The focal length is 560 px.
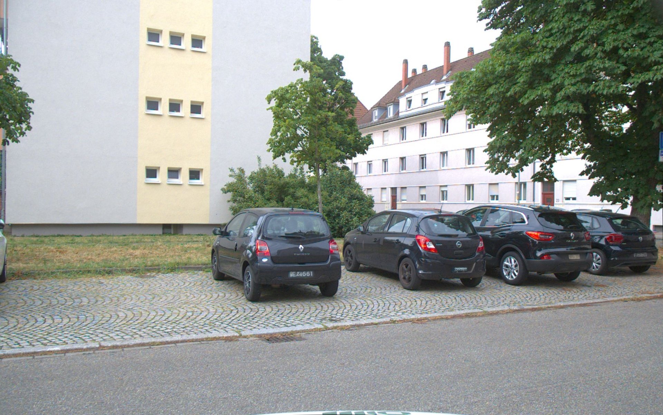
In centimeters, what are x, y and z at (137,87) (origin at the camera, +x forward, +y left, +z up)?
(2315, 827, 461)

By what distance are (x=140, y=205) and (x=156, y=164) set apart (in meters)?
1.77

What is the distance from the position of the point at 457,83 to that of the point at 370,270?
8835 millimetres

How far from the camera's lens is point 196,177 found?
24510 mm

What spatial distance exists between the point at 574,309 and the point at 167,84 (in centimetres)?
1937

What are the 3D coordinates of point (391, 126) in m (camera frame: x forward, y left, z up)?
(60.33, -5.95, 8.04)

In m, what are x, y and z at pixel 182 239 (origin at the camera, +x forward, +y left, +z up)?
(21.63, 5.99, -1.30)

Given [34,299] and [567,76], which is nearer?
[34,299]

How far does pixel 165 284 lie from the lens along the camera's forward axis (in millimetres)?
10785

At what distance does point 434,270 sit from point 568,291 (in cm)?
289

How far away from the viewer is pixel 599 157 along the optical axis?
18.0 m

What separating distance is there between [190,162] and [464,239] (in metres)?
16.2

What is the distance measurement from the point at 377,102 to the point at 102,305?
58.3m

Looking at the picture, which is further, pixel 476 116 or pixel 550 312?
pixel 476 116

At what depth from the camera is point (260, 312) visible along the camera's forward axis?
8602mm

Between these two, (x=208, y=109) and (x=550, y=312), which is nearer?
(x=550, y=312)

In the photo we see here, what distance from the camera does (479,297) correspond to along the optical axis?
10.2 meters

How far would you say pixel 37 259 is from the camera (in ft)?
44.7

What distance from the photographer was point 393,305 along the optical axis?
30.1 ft

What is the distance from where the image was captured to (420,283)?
1064cm

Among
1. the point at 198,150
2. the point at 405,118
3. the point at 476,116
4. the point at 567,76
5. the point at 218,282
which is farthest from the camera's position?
the point at 405,118

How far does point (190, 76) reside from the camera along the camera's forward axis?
24.1m

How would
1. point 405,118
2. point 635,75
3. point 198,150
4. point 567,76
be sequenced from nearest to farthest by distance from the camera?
point 635,75 < point 567,76 < point 198,150 < point 405,118
